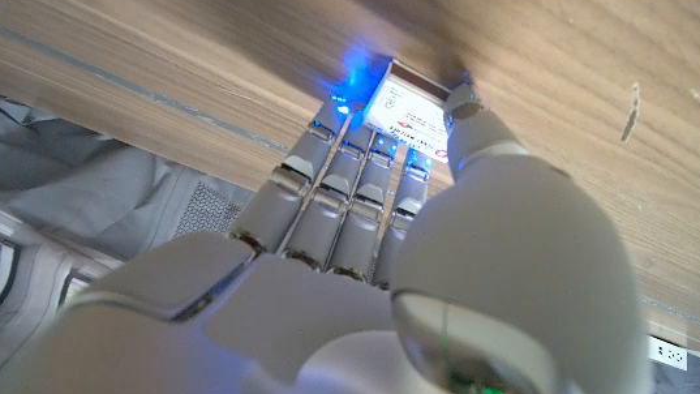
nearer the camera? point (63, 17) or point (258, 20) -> Of point (63, 17) and point (258, 20), the one in front from the camera's view is point (258, 20).
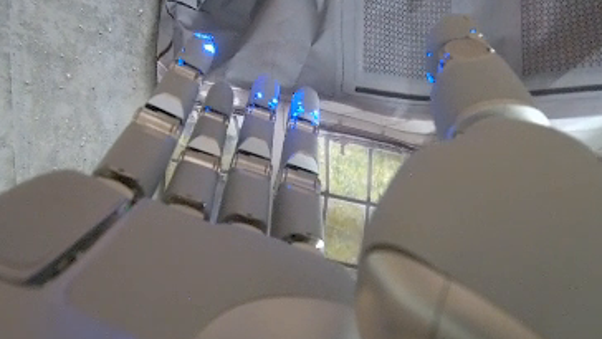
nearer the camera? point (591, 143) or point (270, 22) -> Of point (591, 143) and point (270, 22), the one in front from the camera's view is point (591, 143).
